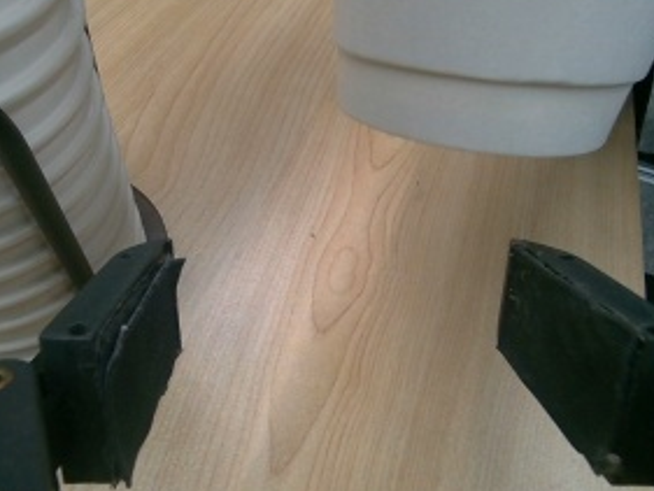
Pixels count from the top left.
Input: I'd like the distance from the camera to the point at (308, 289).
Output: 21.6 centimeters
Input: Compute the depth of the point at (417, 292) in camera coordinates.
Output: 22.4 centimeters
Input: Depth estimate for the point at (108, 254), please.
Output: 16.1 centimeters
